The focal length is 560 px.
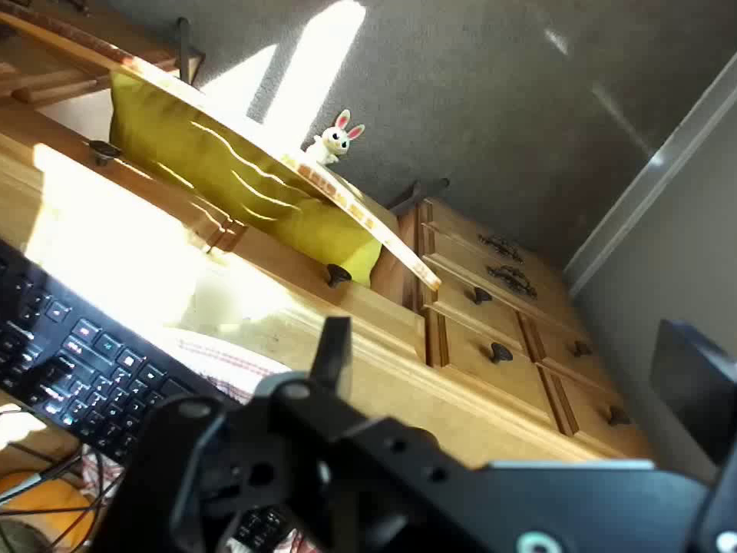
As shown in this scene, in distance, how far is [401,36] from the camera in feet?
3.75

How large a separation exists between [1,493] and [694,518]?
709mm

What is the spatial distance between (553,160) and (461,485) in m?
1.24

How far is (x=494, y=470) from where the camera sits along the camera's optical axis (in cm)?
9.4

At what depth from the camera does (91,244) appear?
531mm

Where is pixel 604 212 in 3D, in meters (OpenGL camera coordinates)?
(0.536, 0.146, -1.256)

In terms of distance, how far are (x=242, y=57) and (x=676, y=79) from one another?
2.940ft

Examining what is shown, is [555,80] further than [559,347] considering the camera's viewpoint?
Yes

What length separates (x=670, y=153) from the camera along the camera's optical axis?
1.15m

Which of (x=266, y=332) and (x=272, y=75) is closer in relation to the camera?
(x=266, y=332)

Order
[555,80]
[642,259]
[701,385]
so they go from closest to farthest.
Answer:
[701,385], [642,259], [555,80]

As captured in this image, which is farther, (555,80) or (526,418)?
(555,80)

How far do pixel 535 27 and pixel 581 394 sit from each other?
0.76m

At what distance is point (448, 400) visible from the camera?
22.68 inches

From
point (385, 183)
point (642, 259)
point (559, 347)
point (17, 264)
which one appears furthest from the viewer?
point (385, 183)

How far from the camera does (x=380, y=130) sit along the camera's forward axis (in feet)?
4.01

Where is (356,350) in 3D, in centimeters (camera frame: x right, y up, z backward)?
(-1.1, -7.4, -56.0)

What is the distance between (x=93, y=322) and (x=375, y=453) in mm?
515

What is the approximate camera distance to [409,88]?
1.18 metres

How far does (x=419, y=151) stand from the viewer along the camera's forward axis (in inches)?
48.62

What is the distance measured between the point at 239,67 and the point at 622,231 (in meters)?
0.87

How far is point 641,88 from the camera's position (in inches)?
45.31

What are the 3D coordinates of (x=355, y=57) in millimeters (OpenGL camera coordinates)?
(-27, 452, -1164)
